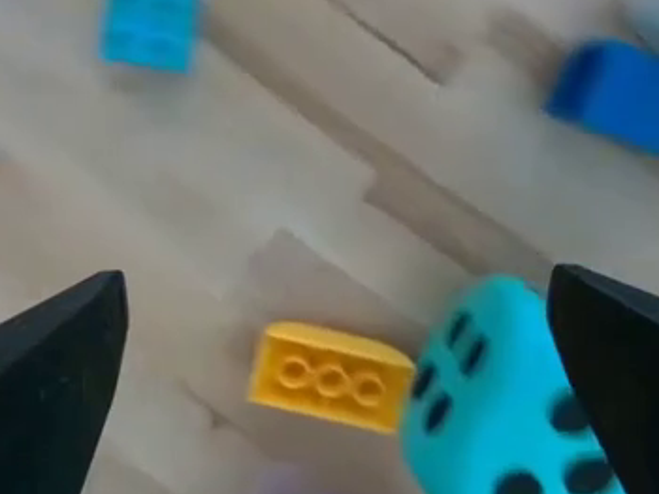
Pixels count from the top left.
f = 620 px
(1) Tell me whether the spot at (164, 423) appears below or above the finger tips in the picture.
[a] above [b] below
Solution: [b] below
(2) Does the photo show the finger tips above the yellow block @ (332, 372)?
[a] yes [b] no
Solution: [a] yes
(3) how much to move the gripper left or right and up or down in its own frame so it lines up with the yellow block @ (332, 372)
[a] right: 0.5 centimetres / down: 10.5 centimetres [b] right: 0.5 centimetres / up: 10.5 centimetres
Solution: [a] right: 0.5 centimetres / down: 10.5 centimetres
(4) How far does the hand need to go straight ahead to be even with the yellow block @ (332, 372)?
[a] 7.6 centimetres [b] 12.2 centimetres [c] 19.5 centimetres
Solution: [b] 12.2 centimetres
